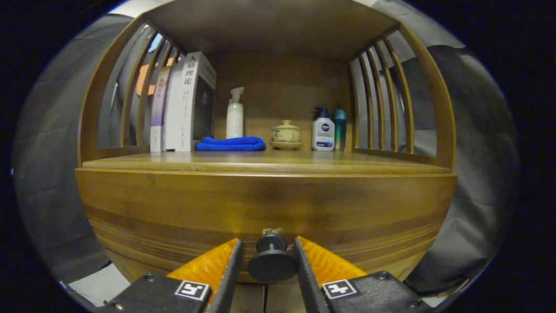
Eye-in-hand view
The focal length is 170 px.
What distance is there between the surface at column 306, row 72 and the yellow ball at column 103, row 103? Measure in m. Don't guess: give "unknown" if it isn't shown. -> unknown
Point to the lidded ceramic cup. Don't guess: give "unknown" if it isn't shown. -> column 286, row 135
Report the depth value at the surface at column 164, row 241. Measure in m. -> 0.125 meters
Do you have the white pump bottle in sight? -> Yes
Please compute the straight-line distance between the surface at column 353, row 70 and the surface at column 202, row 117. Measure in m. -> 0.484 meters
